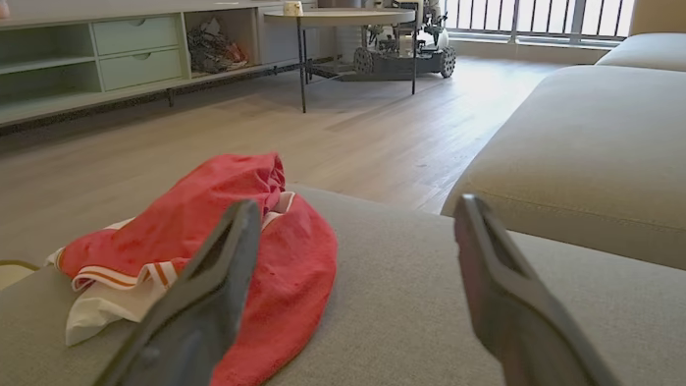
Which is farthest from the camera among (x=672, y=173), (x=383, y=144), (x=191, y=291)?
(x=383, y=144)

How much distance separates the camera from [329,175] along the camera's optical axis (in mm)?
1642

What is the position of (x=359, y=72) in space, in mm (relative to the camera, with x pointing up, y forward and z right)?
(771, 3059, 105)

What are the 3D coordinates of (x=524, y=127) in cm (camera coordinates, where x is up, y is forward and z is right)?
(12.3, 89.9, 34.1)

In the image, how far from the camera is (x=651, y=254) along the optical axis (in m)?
0.599

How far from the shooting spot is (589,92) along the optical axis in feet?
3.700

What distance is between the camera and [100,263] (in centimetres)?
40.1

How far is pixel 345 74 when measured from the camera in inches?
117.85

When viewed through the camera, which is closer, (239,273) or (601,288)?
(239,273)

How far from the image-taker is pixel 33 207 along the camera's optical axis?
1467 mm

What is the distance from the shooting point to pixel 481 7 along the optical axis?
12.843 feet

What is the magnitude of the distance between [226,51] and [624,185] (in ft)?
7.875

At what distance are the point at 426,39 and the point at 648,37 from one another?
136.3 centimetres

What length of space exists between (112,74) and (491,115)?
171.6 centimetres

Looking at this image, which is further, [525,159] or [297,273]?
[525,159]

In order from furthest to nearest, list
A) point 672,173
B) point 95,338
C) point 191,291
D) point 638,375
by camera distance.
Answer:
point 672,173 > point 95,338 > point 638,375 > point 191,291

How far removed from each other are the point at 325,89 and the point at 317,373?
8.507ft

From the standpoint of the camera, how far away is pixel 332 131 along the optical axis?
208.5 centimetres

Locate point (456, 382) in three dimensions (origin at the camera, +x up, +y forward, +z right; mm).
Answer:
(-116, 301, 70)

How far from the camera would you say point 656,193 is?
24.70 inches

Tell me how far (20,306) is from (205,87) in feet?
8.799

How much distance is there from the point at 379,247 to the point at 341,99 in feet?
7.319
